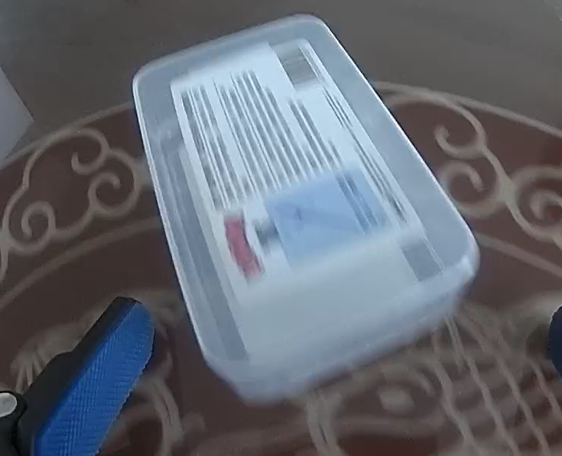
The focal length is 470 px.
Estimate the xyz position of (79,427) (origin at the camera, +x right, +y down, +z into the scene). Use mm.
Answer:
(-40, 40, 81)

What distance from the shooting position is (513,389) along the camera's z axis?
0.326 ft

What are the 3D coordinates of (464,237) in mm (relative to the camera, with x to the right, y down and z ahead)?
(35, 2, 85)

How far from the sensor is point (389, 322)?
0.08 m

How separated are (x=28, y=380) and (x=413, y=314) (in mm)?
104

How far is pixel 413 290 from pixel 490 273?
0.04m

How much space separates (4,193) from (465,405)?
15.8 cm

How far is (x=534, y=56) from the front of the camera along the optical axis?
0.492 ft

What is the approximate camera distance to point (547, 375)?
0.325 ft

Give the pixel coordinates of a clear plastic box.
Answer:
[295, 195]

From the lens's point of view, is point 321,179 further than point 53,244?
No

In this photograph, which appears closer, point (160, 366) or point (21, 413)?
point (21, 413)

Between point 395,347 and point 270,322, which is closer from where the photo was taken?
point 270,322

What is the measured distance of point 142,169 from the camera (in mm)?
144

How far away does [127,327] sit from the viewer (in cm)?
10.6

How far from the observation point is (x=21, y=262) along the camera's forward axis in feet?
0.44

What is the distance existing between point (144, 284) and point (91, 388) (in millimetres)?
42

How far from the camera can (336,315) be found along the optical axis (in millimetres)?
81
